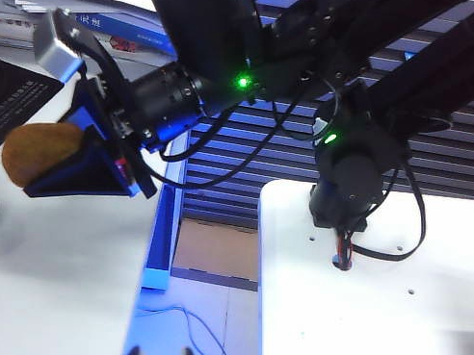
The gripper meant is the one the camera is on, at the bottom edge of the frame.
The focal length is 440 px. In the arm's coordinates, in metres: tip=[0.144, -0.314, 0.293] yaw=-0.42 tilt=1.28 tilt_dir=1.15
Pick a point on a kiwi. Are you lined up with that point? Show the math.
Kiwi: at (40, 149)
Going straight down, the gripper lands: below the image
Offset right in the image ≈ -0.117 m
Offset up in the image ≈ 0.213 m
Image right, in the arm's axes = (cos(yaw), sin(yaw)) = (cos(-0.42), sin(-0.42)) = (0.913, -0.408)
Image up, in the arm's axes = (-sin(yaw), cos(yaw)) = (0.408, 0.913)
Move = offset right × image right + offset up × image up = -0.117 × (0.913, -0.408) + 0.213 × (0.408, 0.913) = (-0.020, 0.242) m
Goal = tip + move = (0.144, -0.314) + (-0.020, 0.242) = (0.124, -0.072) m
Distance to move = √((-0.020)² + 0.242²) = 0.243 m
Lined up (within 0.02 m)? 0.243 ≥ 0.02, so no
